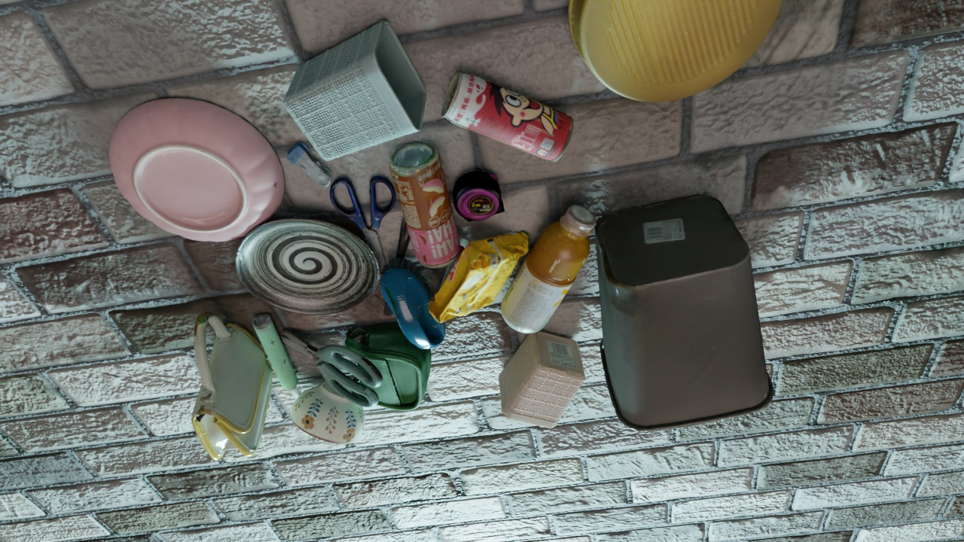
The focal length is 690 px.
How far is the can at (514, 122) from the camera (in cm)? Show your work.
Opposite edges: (447, 92), (569, 141)
Real size ≈ 13.9 cm
Size in pixels = √((569 − 447)² + (141 − 92)²) = 131 px
Distance = focal length × real size / size in pixels = 690 × 13.9 / 131 = 73.2 cm
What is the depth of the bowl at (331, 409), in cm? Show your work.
Opposite edges: (299, 395), (356, 434)
Real size ≈ 10.4 cm
Size in pixels = √((356 − 299)² + (434 − 395)²) = 69 px
Distance = focal length × real size / size in pixels = 690 × 10.4 / 69 = 104.0 cm
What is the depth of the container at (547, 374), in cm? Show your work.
Opposite edges: (541, 332), (541, 426)
Real size ≈ 13.8 cm
Size in pixels = 426 − 332 = 94 px
Distance = focal length × real size / size in pixels = 690 × 13.8 / 94 = 101.3 cm
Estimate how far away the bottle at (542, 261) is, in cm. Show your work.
Opposite edges: (585, 207), (515, 330)
Real size ≈ 17.9 cm
Size in pixels = √((585 − 515)² + (330 − 207)²) = 142 px
Distance = focal length × real size / size in pixels = 690 × 17.9 / 142 = 87.0 cm
